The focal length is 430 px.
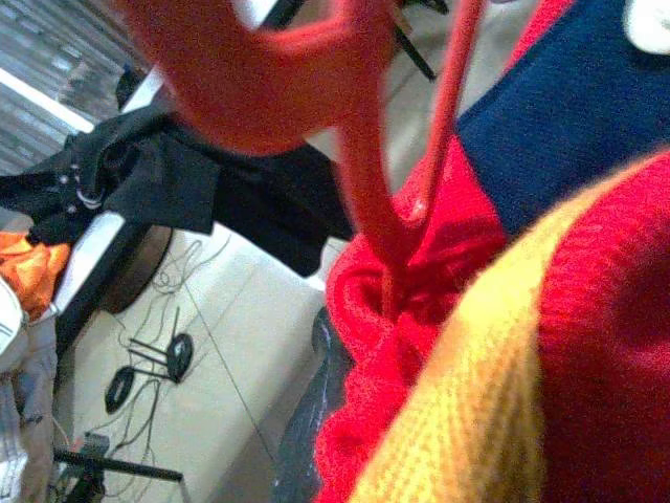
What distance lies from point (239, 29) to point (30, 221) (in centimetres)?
66.6

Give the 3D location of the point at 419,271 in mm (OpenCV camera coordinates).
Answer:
(15, 4, 83)

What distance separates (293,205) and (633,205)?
473 mm

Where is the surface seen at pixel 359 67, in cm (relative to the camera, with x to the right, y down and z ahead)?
(0.3, -2.7, 6.3)

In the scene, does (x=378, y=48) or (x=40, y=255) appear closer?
(x=378, y=48)

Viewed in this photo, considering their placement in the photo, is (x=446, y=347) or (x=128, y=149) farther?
(x=128, y=149)

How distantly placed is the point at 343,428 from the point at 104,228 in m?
0.559

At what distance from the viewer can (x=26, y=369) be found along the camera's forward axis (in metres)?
0.431

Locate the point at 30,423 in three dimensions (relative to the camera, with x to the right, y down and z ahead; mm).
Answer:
(-333, 183, 454)

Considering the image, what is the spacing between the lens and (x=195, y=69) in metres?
0.051

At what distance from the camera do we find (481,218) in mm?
89

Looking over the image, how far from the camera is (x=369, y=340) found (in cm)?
7.2

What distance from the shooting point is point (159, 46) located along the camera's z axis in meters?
0.050

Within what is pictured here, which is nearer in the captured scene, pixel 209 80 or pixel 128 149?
pixel 209 80

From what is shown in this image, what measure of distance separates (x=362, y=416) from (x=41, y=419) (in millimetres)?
545

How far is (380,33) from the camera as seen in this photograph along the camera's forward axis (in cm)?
6.4

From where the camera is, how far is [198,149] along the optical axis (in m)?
0.454

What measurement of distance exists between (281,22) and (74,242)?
41.5cm

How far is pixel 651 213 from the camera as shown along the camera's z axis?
6.3 centimetres

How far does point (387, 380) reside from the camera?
0.065 meters
